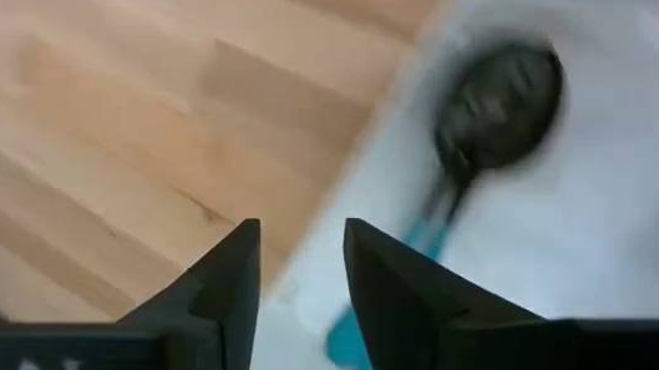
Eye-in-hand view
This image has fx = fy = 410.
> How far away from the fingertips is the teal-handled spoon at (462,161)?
9.9 centimeters
